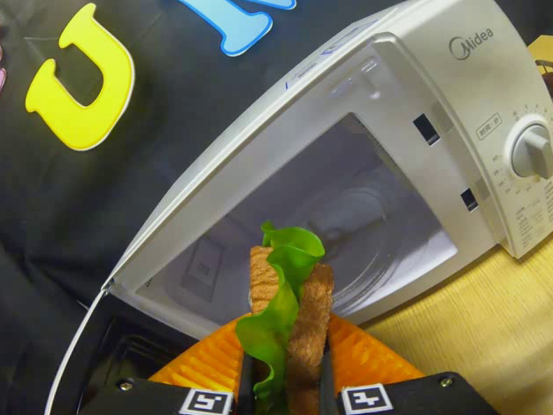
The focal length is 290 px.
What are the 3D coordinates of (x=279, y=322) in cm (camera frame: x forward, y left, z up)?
(10.8, -0.1, -5.4)

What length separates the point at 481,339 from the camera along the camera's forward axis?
0.533 ft

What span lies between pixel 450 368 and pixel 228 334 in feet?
0.62

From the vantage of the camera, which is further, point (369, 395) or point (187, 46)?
point (187, 46)

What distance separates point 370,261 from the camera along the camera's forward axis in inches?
10.58

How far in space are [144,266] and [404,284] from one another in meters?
0.22

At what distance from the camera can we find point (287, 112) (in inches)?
5.14

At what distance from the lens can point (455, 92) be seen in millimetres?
111

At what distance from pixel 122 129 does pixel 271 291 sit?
532 millimetres

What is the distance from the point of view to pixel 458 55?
0.10 meters

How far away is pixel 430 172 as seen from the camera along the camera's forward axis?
0.524 ft

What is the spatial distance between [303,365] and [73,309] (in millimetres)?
922

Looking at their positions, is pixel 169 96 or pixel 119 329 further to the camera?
pixel 169 96

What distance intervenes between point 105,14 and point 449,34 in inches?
24.99

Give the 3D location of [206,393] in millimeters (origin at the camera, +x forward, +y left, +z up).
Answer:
(67, 21, -64)

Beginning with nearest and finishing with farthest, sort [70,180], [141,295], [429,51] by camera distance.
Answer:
1. [429,51]
2. [141,295]
3. [70,180]

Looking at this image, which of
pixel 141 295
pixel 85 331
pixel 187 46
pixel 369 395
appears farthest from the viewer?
pixel 187 46

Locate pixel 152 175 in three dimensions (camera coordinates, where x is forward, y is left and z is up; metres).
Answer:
(0.540, 0.254, 0.072)

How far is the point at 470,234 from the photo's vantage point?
0.20 meters

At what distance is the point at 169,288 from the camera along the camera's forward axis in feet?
0.84

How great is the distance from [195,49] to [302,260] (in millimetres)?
485

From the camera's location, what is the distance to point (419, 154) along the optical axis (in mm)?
150

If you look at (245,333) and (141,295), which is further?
(141,295)
